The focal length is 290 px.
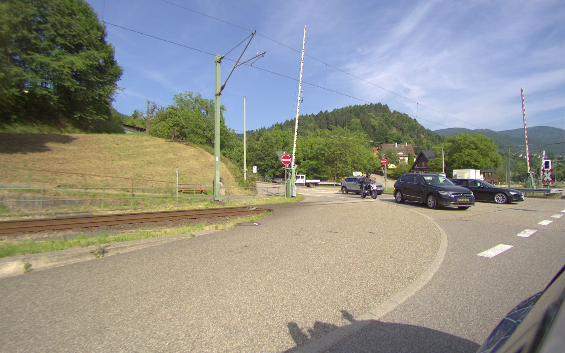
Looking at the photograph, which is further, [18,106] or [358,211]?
[18,106]

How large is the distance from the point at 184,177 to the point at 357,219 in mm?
16736

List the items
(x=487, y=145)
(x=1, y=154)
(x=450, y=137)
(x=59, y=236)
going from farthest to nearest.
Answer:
(x=450, y=137)
(x=487, y=145)
(x=1, y=154)
(x=59, y=236)

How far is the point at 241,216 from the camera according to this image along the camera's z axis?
10.6 metres

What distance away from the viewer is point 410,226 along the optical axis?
851cm

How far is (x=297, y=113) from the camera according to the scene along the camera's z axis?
880 inches

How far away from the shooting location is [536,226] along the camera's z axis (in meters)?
8.66

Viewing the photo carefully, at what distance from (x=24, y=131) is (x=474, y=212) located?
3337 centimetres

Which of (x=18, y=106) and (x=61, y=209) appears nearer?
(x=61, y=209)

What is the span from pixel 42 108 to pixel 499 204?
121ft

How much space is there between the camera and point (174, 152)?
29511 mm

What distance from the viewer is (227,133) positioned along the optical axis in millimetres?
52137

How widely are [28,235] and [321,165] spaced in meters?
57.2

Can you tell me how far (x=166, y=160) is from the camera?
25.8 metres

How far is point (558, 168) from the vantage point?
24.3 m

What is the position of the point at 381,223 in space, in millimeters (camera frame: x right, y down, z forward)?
(3139, 1473, 8886)

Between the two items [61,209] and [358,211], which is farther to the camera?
[61,209]

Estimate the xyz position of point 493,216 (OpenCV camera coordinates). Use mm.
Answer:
(7895, 1556, 10752)

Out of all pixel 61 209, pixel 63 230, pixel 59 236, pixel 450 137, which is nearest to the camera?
pixel 59 236

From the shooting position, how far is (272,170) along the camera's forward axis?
245 ft

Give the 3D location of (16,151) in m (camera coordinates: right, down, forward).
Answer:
(-15.89, -1.26, 17.70)

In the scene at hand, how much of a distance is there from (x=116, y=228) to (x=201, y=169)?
62.1 feet

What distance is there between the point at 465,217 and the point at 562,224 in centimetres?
256
